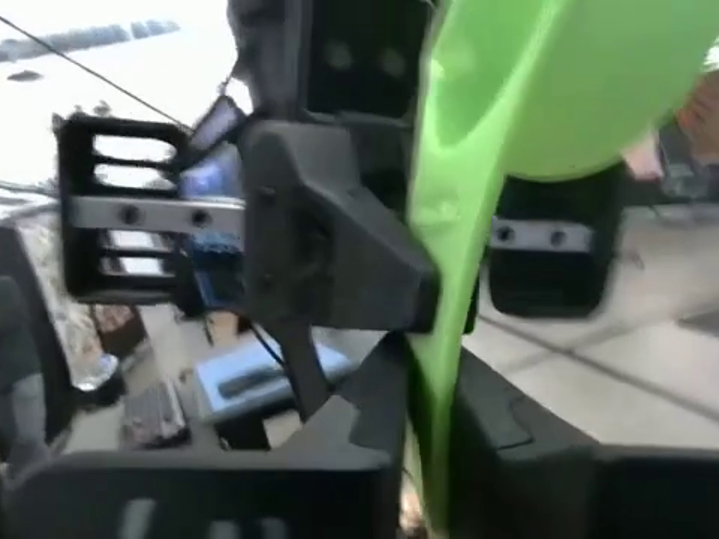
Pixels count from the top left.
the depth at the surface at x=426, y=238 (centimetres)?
10.0
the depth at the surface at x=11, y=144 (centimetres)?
347.1
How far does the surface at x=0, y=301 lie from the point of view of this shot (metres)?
2.882
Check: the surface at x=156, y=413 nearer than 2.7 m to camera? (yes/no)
yes
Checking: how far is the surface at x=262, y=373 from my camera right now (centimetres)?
102.9
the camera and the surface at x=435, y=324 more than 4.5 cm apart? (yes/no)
yes
